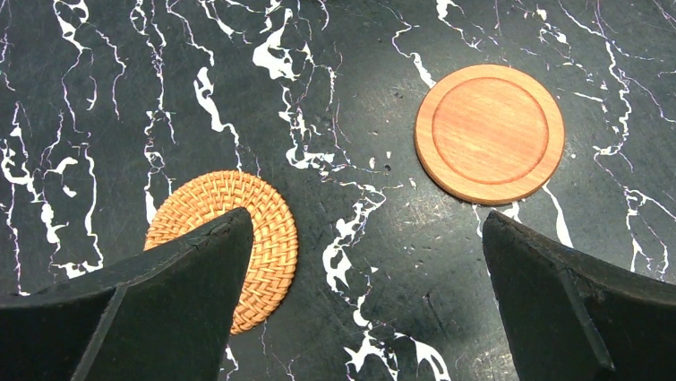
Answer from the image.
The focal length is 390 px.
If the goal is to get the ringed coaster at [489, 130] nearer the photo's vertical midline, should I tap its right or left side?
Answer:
right
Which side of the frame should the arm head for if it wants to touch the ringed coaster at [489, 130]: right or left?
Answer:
right
